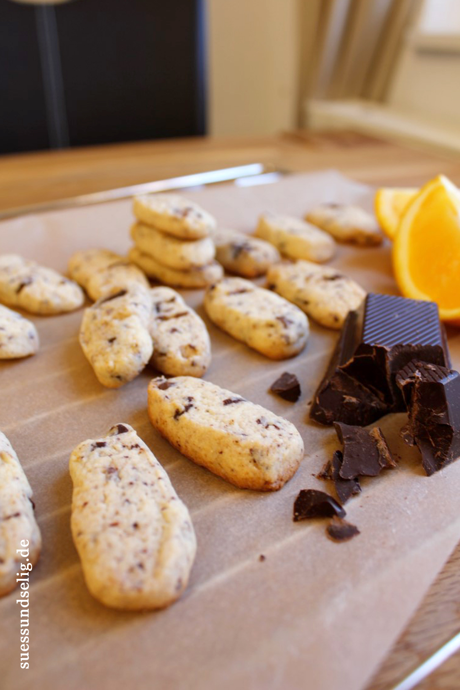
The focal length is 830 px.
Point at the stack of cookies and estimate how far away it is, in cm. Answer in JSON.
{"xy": [173, 241], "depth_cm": 39.9}
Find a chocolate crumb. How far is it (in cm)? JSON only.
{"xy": [316, 505], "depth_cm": 27.8}
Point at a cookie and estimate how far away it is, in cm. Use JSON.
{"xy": [128, 523], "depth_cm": 25.9}
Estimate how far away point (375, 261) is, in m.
0.453
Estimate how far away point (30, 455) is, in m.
0.301
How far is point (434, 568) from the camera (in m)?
0.262
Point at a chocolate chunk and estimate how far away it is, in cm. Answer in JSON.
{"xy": [377, 358], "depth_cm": 32.2}
